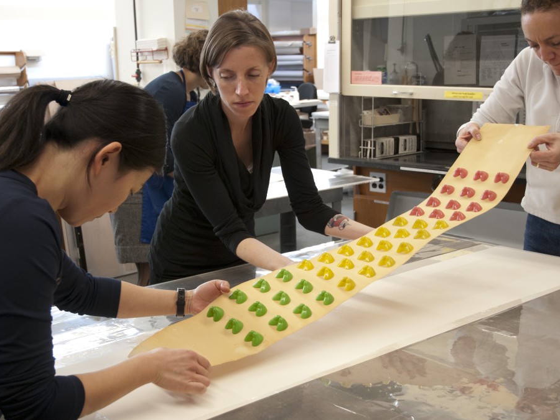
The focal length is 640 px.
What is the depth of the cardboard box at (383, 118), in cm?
303.5
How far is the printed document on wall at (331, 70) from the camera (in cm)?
303.7
